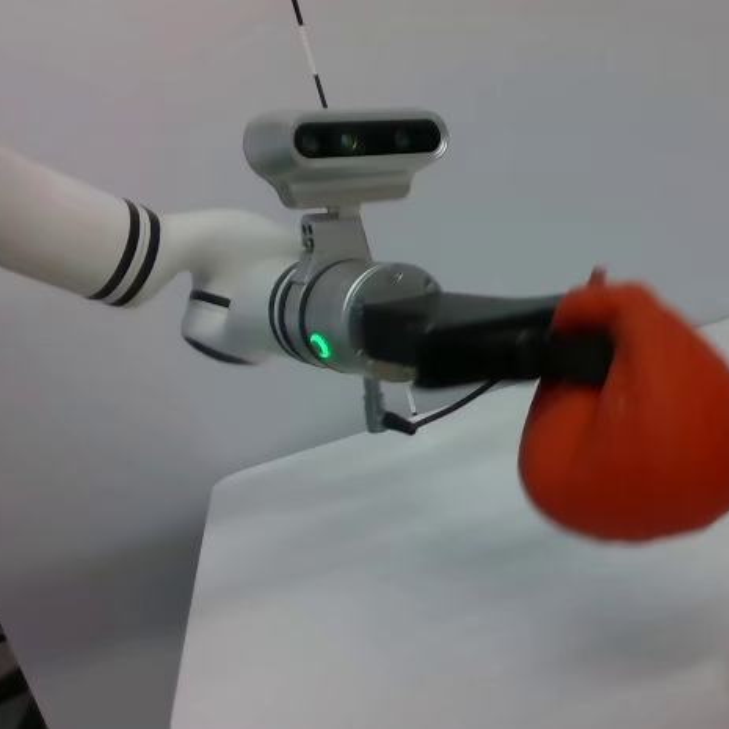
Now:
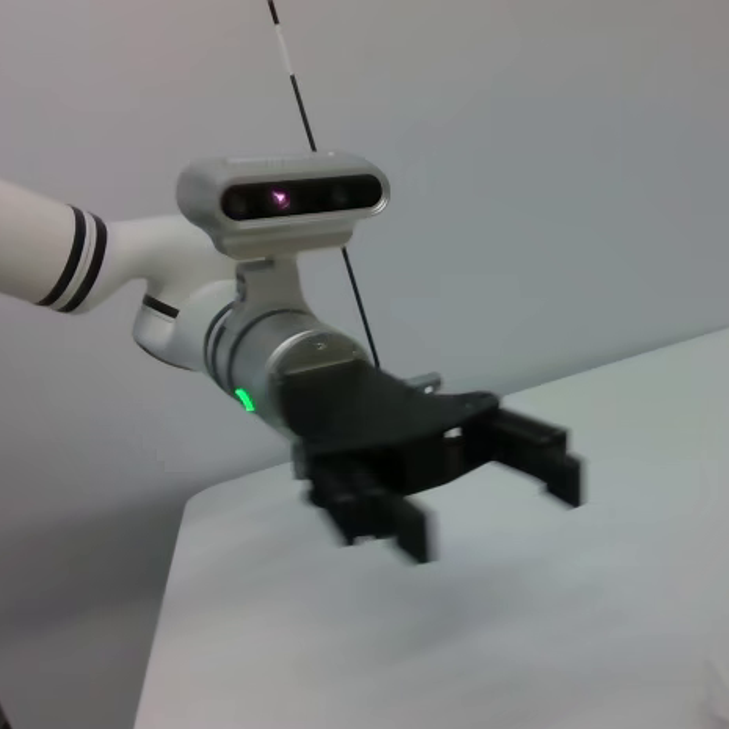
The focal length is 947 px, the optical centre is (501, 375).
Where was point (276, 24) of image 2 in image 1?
[300, 25]
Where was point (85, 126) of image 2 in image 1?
[118, 124]
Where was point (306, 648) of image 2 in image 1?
[347, 612]
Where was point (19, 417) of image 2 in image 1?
[56, 407]
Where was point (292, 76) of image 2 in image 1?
[316, 75]
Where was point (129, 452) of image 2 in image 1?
[161, 440]
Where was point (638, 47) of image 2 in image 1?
[650, 42]
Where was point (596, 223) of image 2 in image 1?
[611, 213]
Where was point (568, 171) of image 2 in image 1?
[583, 163]
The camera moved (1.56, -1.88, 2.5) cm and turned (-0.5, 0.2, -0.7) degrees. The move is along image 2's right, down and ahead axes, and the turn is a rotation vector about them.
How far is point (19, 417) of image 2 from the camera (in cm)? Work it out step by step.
Match in image 1: (56, 407)
Lens distortion: small
With the camera's turn undone = (56, 407) rotated by (0.5, -0.2, 0.7) degrees = (52, 393)
Disparity in x = 52 - 19 = 33 px
Pixels from centre = 52 - 501 = -449 px
Depth = (focal length * move right - pixels from centre * move ahead) / disparity = (947 * 1.56 - (-449) * 2.5) / 33 = (1477.32 - (-1122.5)) / 33 = 2599.82 / 33 = 78.8 cm
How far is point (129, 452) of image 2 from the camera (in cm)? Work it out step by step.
Match in image 1: (161, 440)
Lens distortion: small
With the camera's turn undone = (161, 440) rotated by (0.5, -0.2, 0.7) degrees = (157, 428)
Disparity in x = 157 - 129 = 28 px
Pixels from centre = 157 - 501 = -344 px
Depth = (focal length * move right - pixels from centre * move ahead) / disparity = (947 * 1.56 - (-344) * 2.5) / 28 = (1477.32 - (-860)) / 28 = 2337.32 / 28 = 83.5 cm
